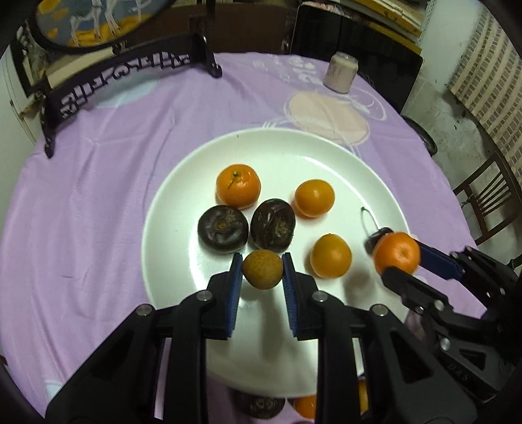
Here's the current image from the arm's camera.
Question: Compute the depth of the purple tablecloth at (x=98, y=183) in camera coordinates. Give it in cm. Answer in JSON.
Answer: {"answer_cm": 19}

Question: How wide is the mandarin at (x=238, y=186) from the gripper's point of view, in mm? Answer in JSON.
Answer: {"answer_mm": 39}

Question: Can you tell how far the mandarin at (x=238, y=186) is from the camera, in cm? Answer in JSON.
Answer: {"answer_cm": 16}

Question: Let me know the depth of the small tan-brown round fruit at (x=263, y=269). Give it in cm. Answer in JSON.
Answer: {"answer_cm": 11}

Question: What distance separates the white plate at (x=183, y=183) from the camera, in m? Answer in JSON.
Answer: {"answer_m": 0.17}

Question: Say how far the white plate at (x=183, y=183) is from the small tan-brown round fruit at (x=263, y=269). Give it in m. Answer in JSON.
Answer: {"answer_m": 0.11}

